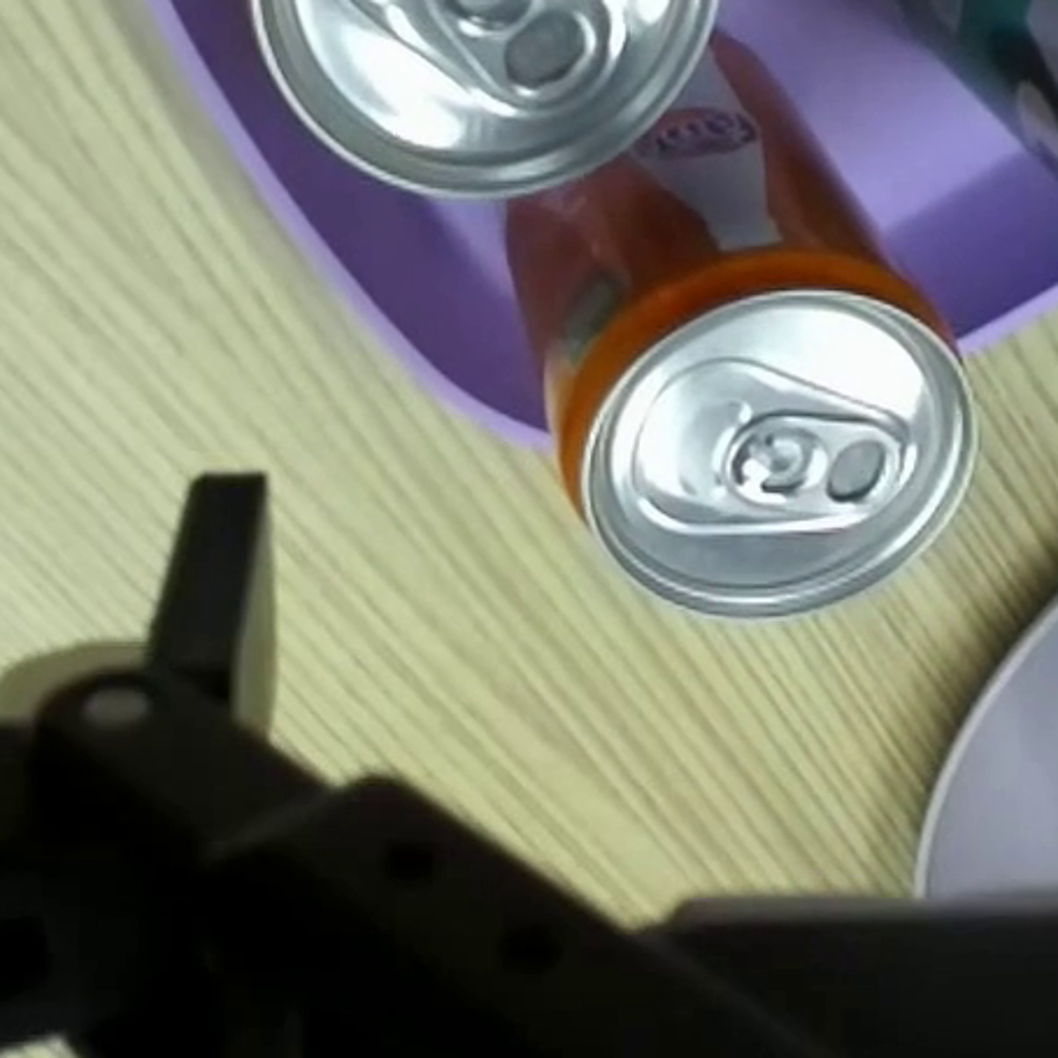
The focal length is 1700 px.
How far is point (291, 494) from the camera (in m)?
0.35
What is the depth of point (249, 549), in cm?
14.2
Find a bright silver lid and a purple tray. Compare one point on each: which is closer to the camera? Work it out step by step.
Bright silver lid: pixel (782, 431), depth ~ 22.7 cm
Purple tray: pixel (989, 233), depth ~ 32.3 cm
Compare the depths: 22.7 < 32.3
Closer: bright silver lid
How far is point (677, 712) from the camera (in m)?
0.39
